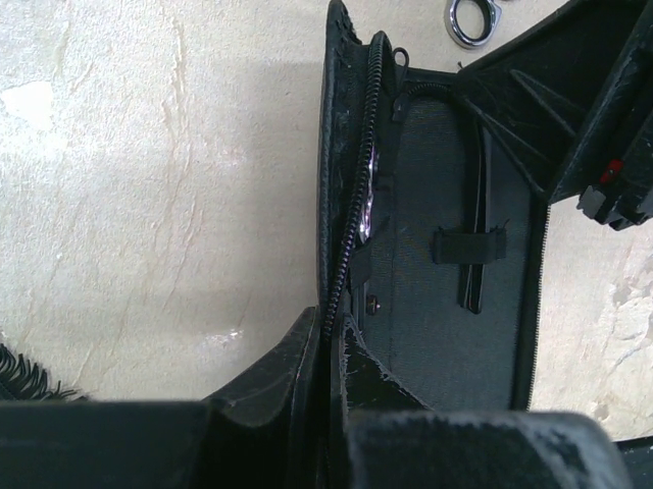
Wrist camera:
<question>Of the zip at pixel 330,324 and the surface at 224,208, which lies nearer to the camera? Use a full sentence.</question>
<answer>Of the surface at 224,208 and the zip at pixel 330,324, the one nearer the lens is the zip at pixel 330,324.</answer>
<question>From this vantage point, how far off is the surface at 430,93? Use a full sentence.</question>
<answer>The distance between the lens and the surface at 430,93 is 8 inches.</answer>
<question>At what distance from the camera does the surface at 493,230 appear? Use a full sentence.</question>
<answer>Looking through the camera, the surface at 493,230 is about 9 inches away.</answer>
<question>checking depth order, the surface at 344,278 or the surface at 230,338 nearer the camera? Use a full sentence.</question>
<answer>Out of the surface at 344,278 and the surface at 230,338, closest to the camera is the surface at 344,278.</answer>
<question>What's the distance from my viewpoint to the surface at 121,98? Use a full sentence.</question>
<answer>The estimated depth of the surface at 121,98 from the camera is 7 inches.</answer>
